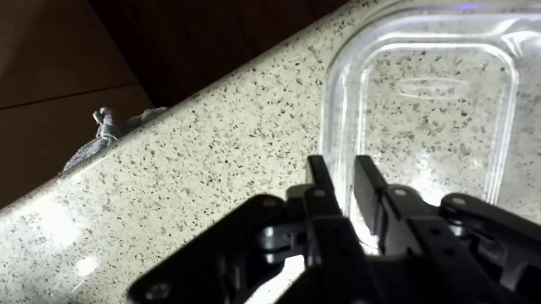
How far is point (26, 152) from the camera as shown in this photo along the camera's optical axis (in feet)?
2.127

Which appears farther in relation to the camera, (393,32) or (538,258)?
(393,32)

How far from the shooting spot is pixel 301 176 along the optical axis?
0.269 meters

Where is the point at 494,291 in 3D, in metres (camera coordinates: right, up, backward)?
(0.047, -0.029, -0.072)

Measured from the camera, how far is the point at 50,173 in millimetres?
671

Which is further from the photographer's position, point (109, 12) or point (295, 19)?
point (109, 12)

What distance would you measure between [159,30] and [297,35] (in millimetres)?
1009

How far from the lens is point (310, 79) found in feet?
0.814

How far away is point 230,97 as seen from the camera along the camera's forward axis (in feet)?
0.869

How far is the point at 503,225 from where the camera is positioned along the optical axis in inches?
4.19

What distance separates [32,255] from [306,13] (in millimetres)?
904

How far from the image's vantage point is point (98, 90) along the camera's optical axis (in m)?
0.911

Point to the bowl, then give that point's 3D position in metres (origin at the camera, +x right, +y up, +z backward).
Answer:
[439, 122], at (0.116, 0.020, -0.237)

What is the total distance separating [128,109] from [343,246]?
39.35 inches

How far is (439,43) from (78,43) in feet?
3.194

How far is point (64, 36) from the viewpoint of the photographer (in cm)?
90.3

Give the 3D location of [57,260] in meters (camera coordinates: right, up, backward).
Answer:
(-0.210, -0.107, -0.352)

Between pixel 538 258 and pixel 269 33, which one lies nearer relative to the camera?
pixel 538 258
